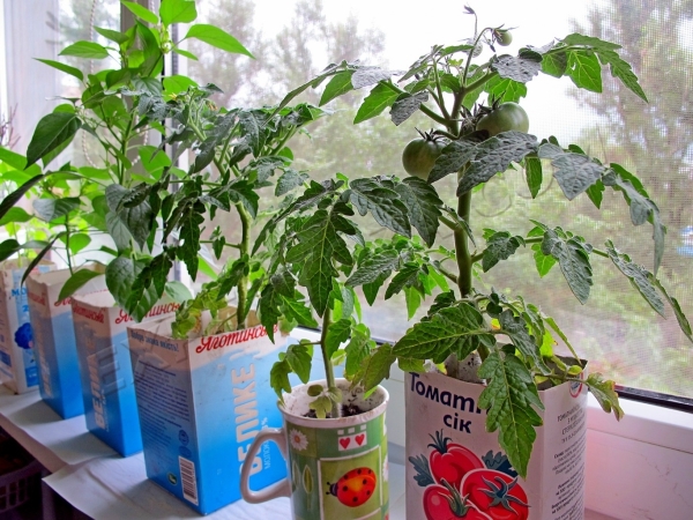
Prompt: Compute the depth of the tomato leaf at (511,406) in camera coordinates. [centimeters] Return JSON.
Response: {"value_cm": 33.2}

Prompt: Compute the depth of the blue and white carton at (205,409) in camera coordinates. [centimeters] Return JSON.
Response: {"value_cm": 52.3}

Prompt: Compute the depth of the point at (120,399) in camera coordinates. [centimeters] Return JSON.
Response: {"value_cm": 61.2}

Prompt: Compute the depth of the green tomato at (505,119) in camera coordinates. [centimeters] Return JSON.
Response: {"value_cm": 37.6}

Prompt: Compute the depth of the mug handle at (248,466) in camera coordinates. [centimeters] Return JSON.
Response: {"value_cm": 50.7}

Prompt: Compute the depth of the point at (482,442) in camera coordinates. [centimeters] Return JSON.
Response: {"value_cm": 39.1}

